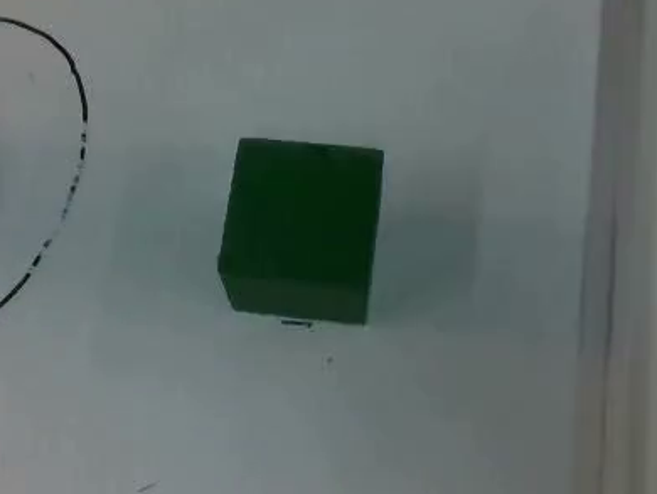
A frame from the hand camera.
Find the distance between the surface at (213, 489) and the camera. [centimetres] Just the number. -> 35.1
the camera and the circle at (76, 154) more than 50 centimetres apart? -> no
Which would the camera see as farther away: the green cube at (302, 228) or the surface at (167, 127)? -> surface at (167, 127)
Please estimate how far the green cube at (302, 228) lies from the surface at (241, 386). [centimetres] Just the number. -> 7.0
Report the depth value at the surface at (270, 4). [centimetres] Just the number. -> 42.1
